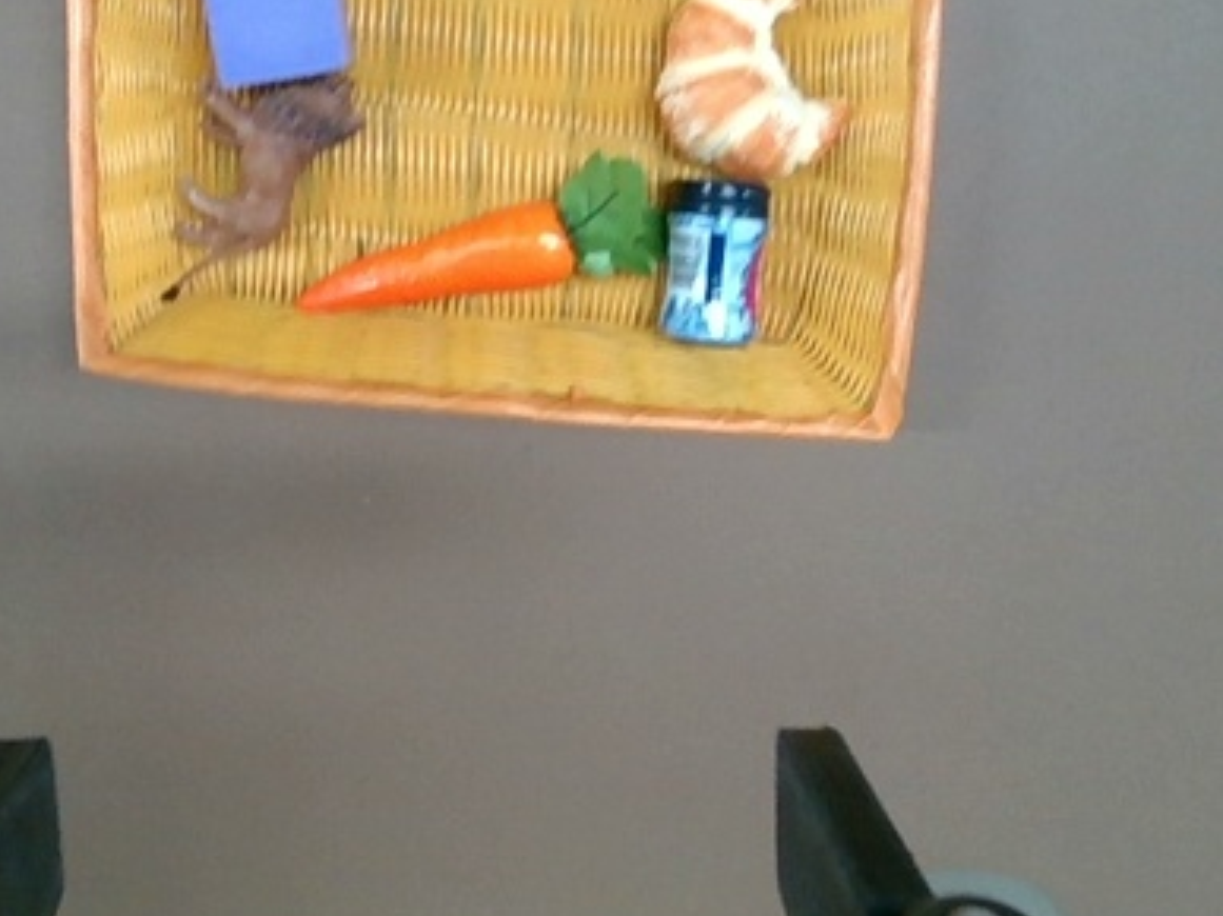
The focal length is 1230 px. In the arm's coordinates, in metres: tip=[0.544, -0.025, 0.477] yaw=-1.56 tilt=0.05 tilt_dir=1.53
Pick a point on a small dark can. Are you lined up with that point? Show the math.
Small dark can: pixel (718, 219)
Spot straight below the gripper: (517, 318)
Offset right in the picture ≈ 0.097 m
Offset up in the picture ≈ 0.051 m
Picture right, in the arm's axes = (cos(yaw), sin(yaw)) = (cos(-1.56), sin(-1.56)) = (0.011, -1.000)
Picture up, in the arm's axes = (-sin(yaw), cos(yaw)) = (1.000, 0.011)
Move = offset right · picture right + offset up · picture up = 0.097 · (0.011, -1.000) + 0.051 · (1.000, 0.011) = (0.052, -0.096) m
Target = tip + move = (0.544, -0.025) + (0.052, -0.096) = (0.596, -0.121) m
Distance to move = √(0.052² + (-0.096)²) = 0.109 m
Lined up (within 0.02 m)? 0.109 ≥ 0.02, so no
